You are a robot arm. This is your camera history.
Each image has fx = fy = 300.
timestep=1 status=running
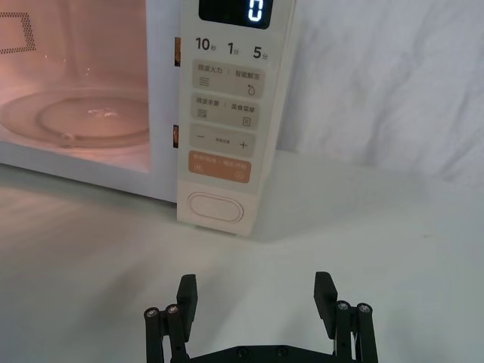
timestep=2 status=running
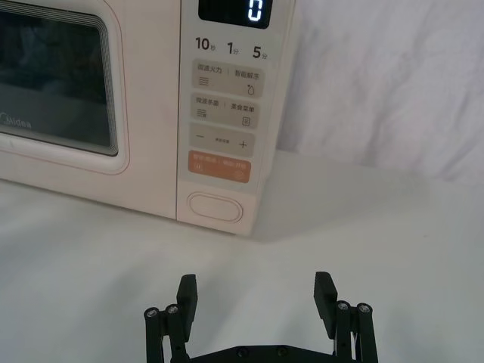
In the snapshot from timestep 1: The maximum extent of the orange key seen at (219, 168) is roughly 0.058 meters.
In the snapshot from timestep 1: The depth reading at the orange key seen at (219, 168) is 0.274 meters.
